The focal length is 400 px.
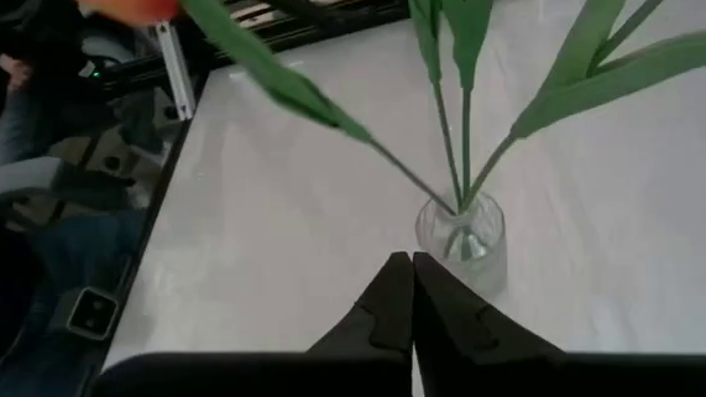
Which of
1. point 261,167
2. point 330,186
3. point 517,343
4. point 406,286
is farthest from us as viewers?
point 261,167

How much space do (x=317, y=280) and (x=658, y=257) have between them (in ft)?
0.949

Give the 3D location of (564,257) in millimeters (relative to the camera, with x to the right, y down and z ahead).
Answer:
(176, 49, 322)

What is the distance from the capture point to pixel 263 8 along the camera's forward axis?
0.721 meters

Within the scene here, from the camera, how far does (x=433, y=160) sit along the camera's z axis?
0.428m

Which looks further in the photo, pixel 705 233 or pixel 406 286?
pixel 705 233

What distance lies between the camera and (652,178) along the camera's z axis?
1.101 ft

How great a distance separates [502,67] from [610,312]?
0.307 metres

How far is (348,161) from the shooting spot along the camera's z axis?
1.533 feet

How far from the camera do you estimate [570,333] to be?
11.35 inches

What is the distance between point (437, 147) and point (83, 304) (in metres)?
0.395

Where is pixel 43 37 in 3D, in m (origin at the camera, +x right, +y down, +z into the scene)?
(-0.509, -0.265, 0.681)

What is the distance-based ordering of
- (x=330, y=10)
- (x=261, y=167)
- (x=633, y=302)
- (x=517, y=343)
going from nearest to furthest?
(x=517, y=343) < (x=633, y=302) < (x=261, y=167) < (x=330, y=10)

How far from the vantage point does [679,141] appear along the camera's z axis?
1.136 ft

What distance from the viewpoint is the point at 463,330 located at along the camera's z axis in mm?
63

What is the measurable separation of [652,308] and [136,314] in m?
0.477

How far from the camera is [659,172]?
33.6 centimetres

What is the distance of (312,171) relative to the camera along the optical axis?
47.6 centimetres

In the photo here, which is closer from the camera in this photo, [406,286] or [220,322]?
[406,286]

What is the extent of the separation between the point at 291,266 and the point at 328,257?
4.0 cm

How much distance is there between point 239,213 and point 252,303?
4.75 inches

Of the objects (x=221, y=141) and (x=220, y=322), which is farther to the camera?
(x=221, y=141)

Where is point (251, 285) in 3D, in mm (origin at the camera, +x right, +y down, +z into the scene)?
(-102, 88, 409)
